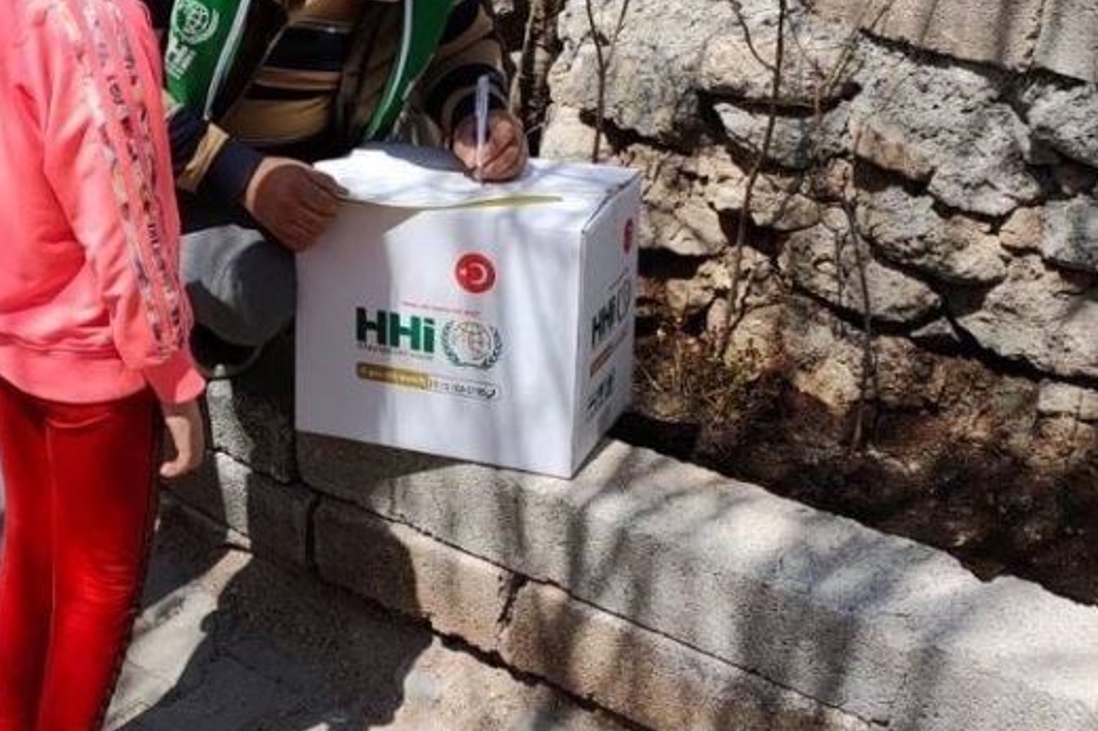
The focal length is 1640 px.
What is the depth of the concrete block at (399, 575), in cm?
310.9
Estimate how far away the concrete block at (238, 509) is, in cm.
334.2
